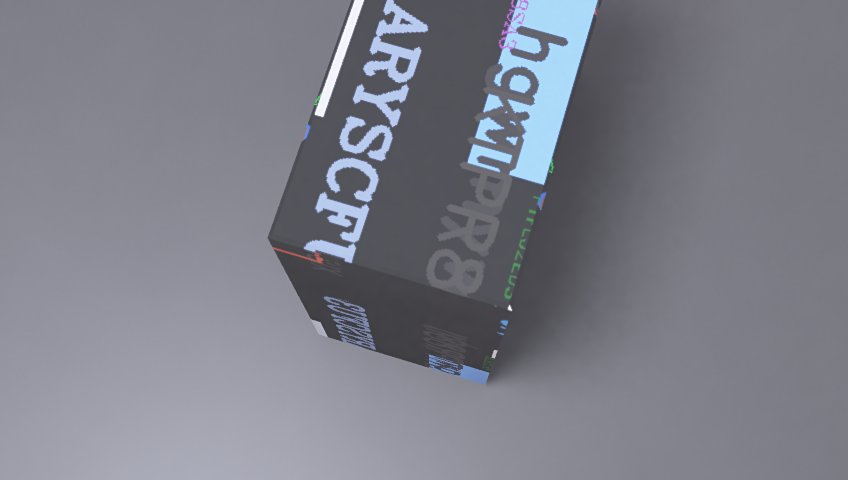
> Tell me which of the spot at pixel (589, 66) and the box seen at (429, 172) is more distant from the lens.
the spot at pixel (589, 66)
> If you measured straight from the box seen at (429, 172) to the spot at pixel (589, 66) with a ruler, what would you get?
about 0.122 m
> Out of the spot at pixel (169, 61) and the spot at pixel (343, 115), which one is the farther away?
the spot at pixel (169, 61)
